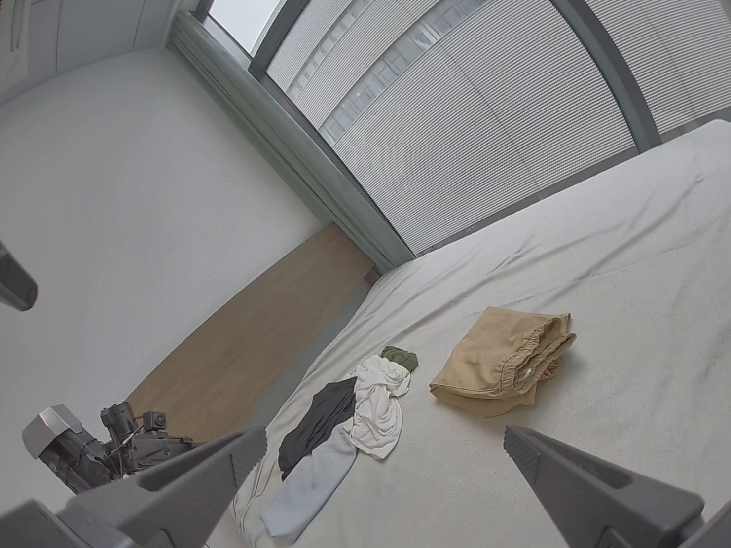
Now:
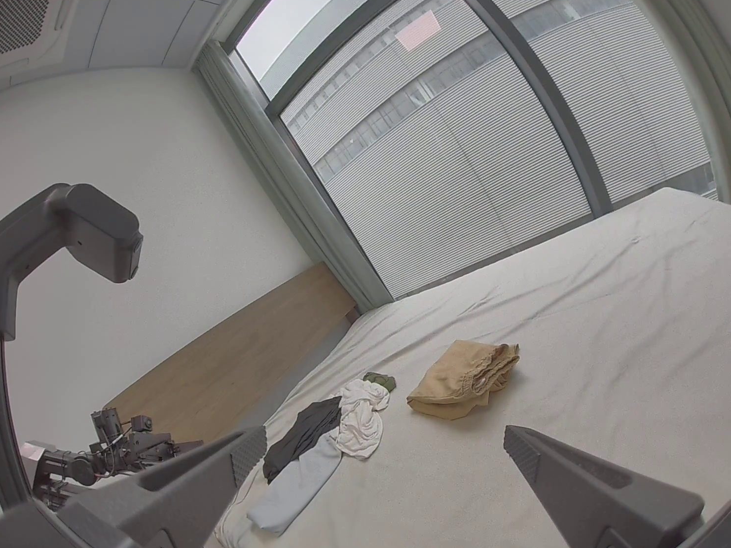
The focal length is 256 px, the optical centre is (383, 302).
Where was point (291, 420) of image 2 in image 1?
[307, 404]
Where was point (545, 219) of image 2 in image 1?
[583, 154]
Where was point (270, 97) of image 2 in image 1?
[252, 54]
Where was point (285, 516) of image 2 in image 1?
[296, 523]
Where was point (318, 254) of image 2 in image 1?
[328, 215]
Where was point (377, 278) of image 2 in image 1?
[395, 234]
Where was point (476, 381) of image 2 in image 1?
[519, 373]
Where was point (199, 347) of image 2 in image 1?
[206, 333]
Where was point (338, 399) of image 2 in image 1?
[353, 381]
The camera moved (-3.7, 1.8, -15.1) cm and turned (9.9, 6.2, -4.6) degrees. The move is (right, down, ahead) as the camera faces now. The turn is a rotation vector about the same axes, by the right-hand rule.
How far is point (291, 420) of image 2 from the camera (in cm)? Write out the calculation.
In image 1: (307, 404)
Lens distortion: too large to triangulate
Depth: about 92.3 cm
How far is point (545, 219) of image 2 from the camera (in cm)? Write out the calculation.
In image 1: (583, 154)
Lens distortion: too large to triangulate
Depth: about 118.5 cm
